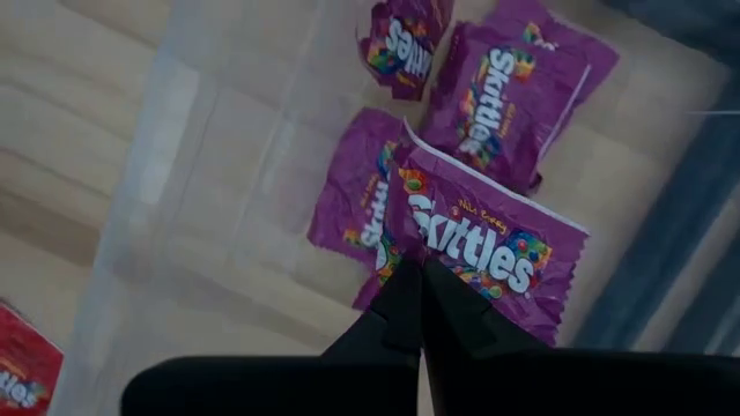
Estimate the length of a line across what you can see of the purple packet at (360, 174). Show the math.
Actual size ~ 8.5 cm
Opposite edges: (340, 252), (378, 110)
Apparent size = sqrt((378 - 340)**2 + (252 - 110)**2) = 147 px
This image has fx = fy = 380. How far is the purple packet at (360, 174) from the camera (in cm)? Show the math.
Depth = focal length * actual size / apparent size = 380 * 8.5 / 147 = 22.0 cm
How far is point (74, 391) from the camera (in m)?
0.253
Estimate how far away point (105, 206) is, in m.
0.232
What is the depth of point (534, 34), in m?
0.201
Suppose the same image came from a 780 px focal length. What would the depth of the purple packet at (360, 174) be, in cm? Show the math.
Depth = focal length * actual size / apparent size = 780 * 8.5 / 147 = 45.1 cm
